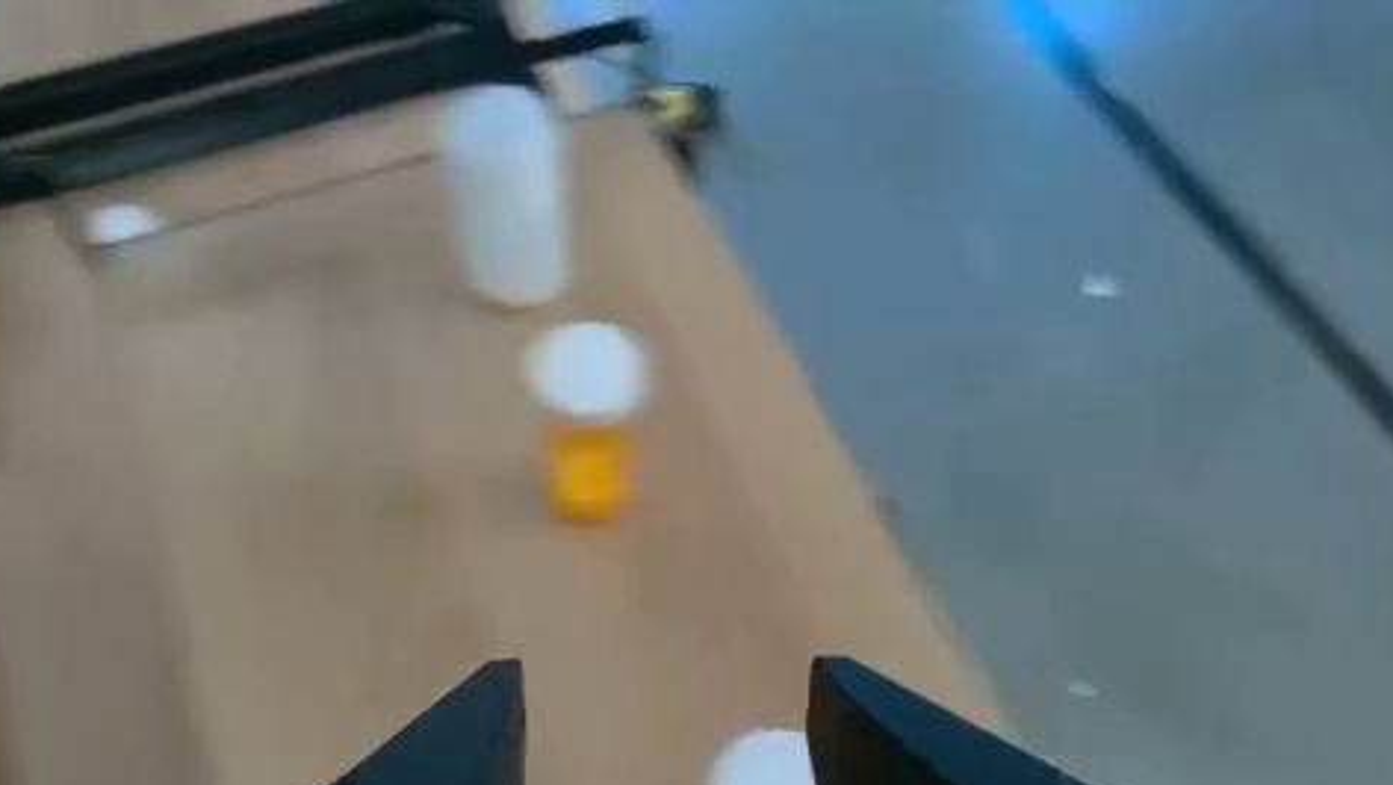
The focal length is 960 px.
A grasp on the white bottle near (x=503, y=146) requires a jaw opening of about 33 millimetres.
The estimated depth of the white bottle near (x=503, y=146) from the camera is 260 millimetres.
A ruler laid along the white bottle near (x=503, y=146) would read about 63 millimetres.
